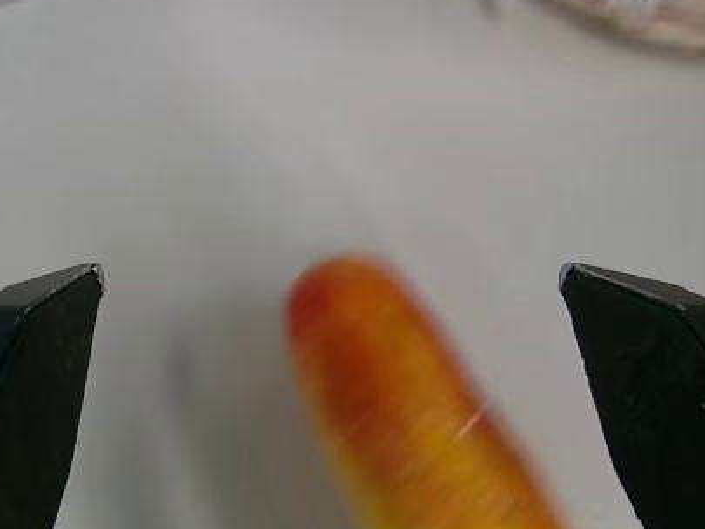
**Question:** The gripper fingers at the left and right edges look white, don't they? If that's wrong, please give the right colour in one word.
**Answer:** Black

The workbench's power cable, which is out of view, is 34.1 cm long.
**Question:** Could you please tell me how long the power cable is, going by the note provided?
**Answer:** 34.1 cm

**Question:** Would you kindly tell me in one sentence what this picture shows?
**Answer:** A blurred, elongated red, orange and yellow object, possibly a fruit, lies on a pale surface between two dark gripper fingers, with part of a brownish item at the top right.

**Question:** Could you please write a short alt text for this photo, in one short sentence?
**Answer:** A blurry close-up between two dark gripper fingers over a pale surface.

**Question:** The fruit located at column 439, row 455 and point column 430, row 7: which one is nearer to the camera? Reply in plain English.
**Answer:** Weighing the fruit located at column 439, row 455 against point column 430, row 7 for camera distance, the nearer is the fruit located at column 439, row 455.

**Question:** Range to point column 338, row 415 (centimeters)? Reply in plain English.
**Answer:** The camera sees point column 338, row 415 at a depth of 18.0 centimeters.

